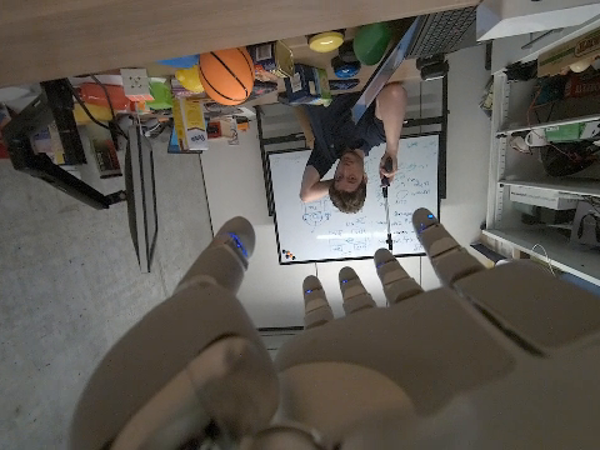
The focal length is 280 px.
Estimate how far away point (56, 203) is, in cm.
109.2
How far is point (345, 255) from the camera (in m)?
2.085
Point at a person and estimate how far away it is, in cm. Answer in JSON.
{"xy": [346, 156], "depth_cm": 141.6}
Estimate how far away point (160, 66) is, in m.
0.661
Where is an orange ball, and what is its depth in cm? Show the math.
Position in the image: (225, 76)
Endpoints: (200, 81), (254, 73)
Span in pixels = √((254 - 200)² + (81 - 73)²) = 55 px
Actual span ≈ 10.9 cm
Distance = focal length × actual span / span in pixels = 280 × 10.9 / 55 = 55.5 cm
